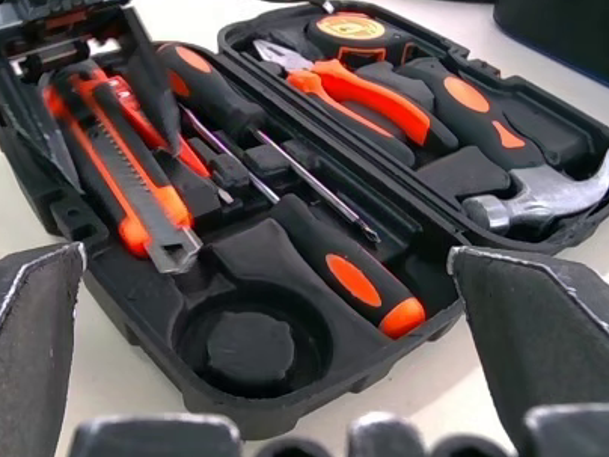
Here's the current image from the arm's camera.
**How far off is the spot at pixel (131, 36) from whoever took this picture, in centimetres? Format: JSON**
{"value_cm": 28.0}

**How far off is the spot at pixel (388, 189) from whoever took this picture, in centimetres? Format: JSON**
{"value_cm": 28.4}

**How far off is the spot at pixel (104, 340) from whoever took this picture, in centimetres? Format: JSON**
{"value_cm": 23.0}

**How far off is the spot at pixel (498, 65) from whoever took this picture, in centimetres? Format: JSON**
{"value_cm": 47.4}

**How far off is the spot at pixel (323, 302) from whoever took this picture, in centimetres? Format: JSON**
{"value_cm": 23.1}

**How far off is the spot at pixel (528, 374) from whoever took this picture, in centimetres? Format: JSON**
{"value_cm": 8.4}

